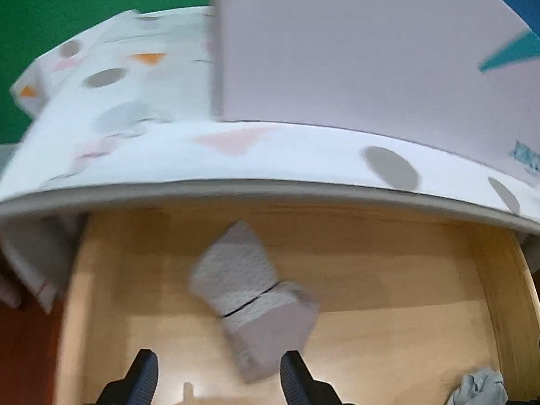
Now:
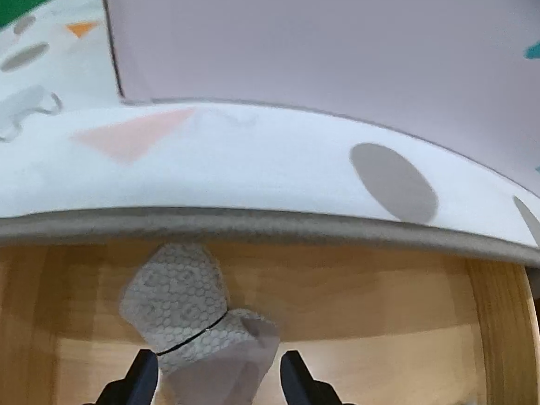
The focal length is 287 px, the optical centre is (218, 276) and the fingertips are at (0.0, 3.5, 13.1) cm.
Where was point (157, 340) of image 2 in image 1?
[225, 303]
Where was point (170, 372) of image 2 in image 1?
[237, 328]
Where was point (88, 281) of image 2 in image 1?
[154, 269]
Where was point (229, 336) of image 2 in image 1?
[282, 297]
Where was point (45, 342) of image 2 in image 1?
[120, 317]
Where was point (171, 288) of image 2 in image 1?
[235, 262]
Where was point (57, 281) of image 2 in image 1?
[127, 269]
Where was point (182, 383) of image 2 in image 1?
[246, 336]
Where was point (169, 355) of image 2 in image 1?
[236, 314]
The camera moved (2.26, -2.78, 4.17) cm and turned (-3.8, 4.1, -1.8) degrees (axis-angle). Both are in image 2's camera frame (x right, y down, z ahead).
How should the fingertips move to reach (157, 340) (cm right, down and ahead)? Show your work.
In image 1: (225, 303)
Lens distortion: small
Without the rotation = (225, 303) rotated by (3.8, -4.1, 1.8) degrees = (204, 284)
Parallax in y = 284 - 340 = -56 px
Pixels from centre = 284 - 276 = 8 px
Depth = (focal length * move down - pixels from centre * move ahead) / parallax = (287 * (-2.78) - 8 * 4.17) / (-56) = (-797.86 - 33.36) / (-56) = -831.22 / (-56) = 14.8 cm
Right of the camera = (x - centre x) * depth / focal length = (157 - 218) * 14.8 / 287 = -3.1 cm
Down from the camera = (y - centre y) * depth / focal length = (340 - 276) * 14.8 / 287 = 3.3 cm
Offset = (right, down, depth) - fingertips = (-3.1, 3.3, 14.8) - (0.0, 3.5, 13.1) = (-3.1, -0.2, 1.7) cm
Would closing now pinch that exact spot? no
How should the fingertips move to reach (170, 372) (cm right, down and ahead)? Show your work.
In image 1: (237, 328)
Lens distortion: small
Without the rotation = (237, 328) rotated by (3.8, -4.1, 1.8) degrees = (215, 309)
Parallax in y = 309 - 372 = -63 px
Pixels from centre = 309 - 276 = 33 px
Depth = (focal length * move down - pixels from centre * move ahead) / parallax = (287 * (-2.78) - 33 * 4.17) / (-63) = (-797.86 - 137.61) / (-63) = -935.47 / (-63) = 14.8 cm
Right of the camera ~ -2.6 cm
Down from the camera ~ 5.2 cm
Offset = (right, down, depth) - fingertips = (-2.6, 5.2, 14.8) - (0.0, 3.5, 13.1) = (-2.6, 1.7, 1.7) cm
Would closing now pinch that exact spot? no
